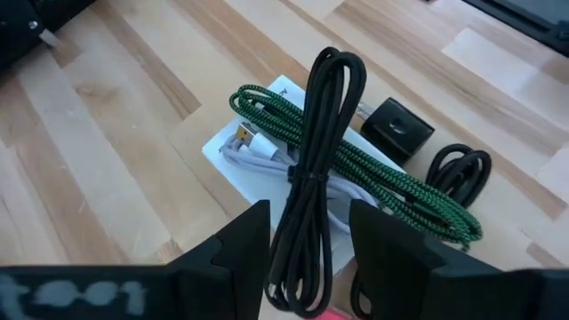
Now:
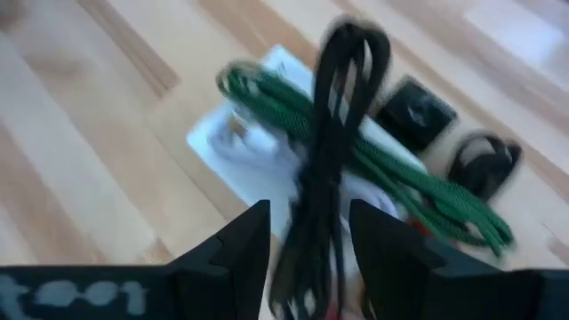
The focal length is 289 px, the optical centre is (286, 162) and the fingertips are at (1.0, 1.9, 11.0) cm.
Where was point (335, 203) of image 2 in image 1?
[322, 198]
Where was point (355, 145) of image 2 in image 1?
[341, 151]
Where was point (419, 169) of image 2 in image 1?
[397, 172]
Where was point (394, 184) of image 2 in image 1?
[376, 185]
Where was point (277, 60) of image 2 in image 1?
[281, 87]
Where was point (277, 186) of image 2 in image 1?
[277, 188]
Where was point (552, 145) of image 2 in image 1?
[523, 157]
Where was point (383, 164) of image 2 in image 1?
[367, 168]
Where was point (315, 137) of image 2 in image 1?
[306, 141]
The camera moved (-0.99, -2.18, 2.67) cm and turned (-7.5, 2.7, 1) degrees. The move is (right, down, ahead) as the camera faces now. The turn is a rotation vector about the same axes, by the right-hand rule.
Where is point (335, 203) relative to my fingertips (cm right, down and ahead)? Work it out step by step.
Match in image 1: (322, 198)
Lens distortion: small
With the camera's turn undone = (322, 198) rotated by (7.5, -2.7, -1) degrees = (308, 159)
Shift in y = 159 - 203 = -44 px
Pixels from centre = 159 - 162 = -3 px
Depth = (focal length × move down - pixels from centre × move ahead) / shift = (289 × (-2.18) - (-3) × 2.67) / (-44) = (-630.02 - (-8.01)) / (-44) = -622.01 / (-44) = 14.1 cm
Right of the camera = (x - centre x) × depth / focal length = (335 - 286) × 14.1 / 289 = 2.4 cm
Down from the camera = (y - centre y) × depth / focal length = (203 - 162) × 14.1 / 289 = 2.0 cm
From the fingertips = (right, down, depth) - fingertips = (2.4, 2.0, 14.1) - (1.0, 1.9, 11.0) = (1.4, 0.1, 3.1) cm
If I closed now, would that point be between the fingertips? no
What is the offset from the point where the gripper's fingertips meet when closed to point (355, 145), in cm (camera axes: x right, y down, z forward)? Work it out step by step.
Match in image 1: (341, 151)
Lens distortion: small
With the camera's turn undone = (341, 151) rotated by (7.5, -2.7, -1) degrees = (327, 112)
Shift in y = 112 - 145 = -33 px
Pixels from centre = 112 - 162 = -50 px
Depth = (focal length × move down - pixels from centre × move ahead) / shift = (289 × (-2.18) - (-50) × 2.67) / (-33) = (-630.02 - (-133.5)) / (-33) = -496.52 / (-33) = 15.0 cm
Right of the camera = (x - centre x) × depth / focal length = (355 - 286) × 15.0 / 289 = 3.6 cm
Down from the camera = (y - centre y) × depth / focal length = (145 - 162) × 15.0 / 289 = -0.9 cm
From the fingertips = (right, down, depth) - fingertips = (3.6, -0.9, 15.0) - (1.0, 1.9, 11.0) = (2.6, -2.8, 4.0) cm
If I closed now, would that point be between the fingertips? no
